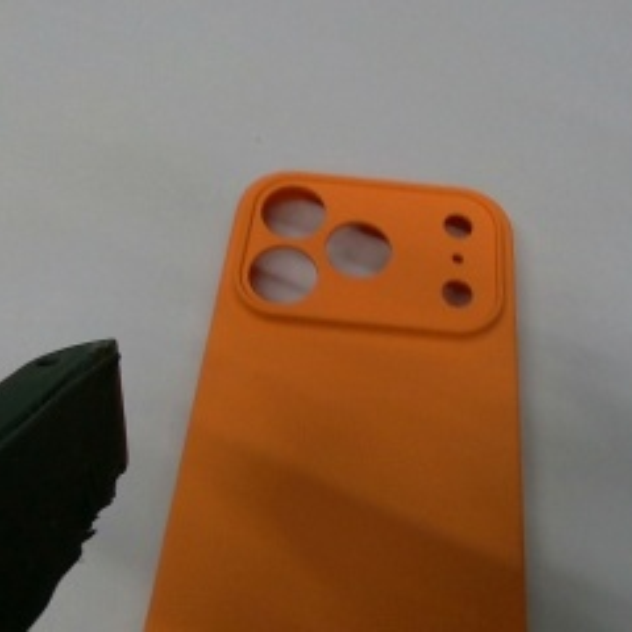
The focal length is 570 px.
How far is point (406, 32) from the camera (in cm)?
19.8
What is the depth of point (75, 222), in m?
0.162
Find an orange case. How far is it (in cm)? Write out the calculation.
Pixel: (346, 522)
Endpoints: (196, 402), (517, 402)
Apparent span = 517 - 196 = 321 px
Real span ~ 7.4 cm
Distance from the camera = focal length * real span / apparent span = 570 * 7.4 / 321 = 13.1 cm
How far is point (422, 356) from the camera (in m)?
0.138
